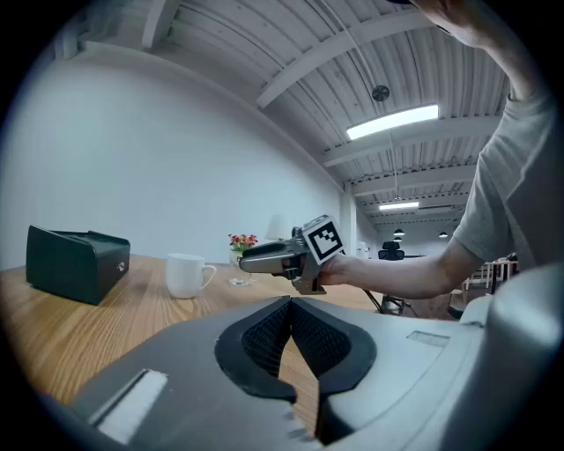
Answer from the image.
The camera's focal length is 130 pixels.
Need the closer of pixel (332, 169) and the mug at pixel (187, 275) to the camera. mug at pixel (187, 275)
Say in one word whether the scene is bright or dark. Bright
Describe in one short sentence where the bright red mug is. The mug is actually white, and it stands on the table to the right of the dark green container.
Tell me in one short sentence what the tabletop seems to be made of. The tabletop seems to be made of wood.
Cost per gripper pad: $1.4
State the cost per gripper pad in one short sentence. The cost per gripper pad is $1.4.
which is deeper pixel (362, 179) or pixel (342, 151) pixel (362, 179)
